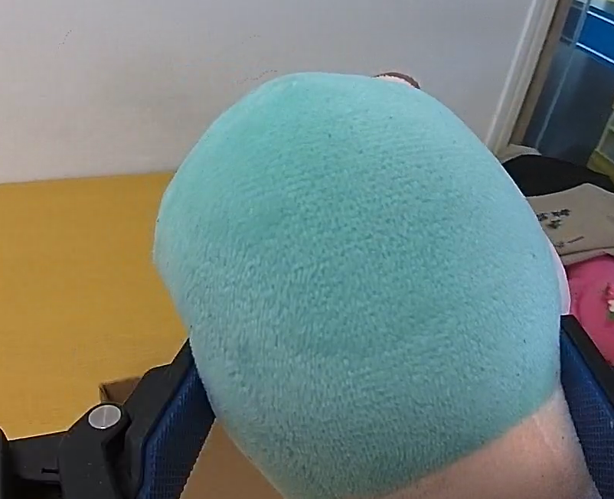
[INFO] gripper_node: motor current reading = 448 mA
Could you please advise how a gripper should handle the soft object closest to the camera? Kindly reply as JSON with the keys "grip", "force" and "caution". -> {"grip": "hold it from both sides around its wide body", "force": "gentle to moderate", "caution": "avoid squeezing so hard that the soft fabric is pinched or deformed"}
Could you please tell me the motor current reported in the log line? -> It is 448 mA.
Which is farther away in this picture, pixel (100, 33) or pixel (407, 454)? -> pixel (100, 33)
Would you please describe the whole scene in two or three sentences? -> A large, fuzzy teal and pale pink plush object fills the middle of the view, between two black gripper fingers with blue inner surfaces. Behind it are a yellow-brown surface and a plain whitish wall. On the right there are some fabric items in black, beige and bright pink, near a door or window frame.
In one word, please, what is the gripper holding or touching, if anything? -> Plush
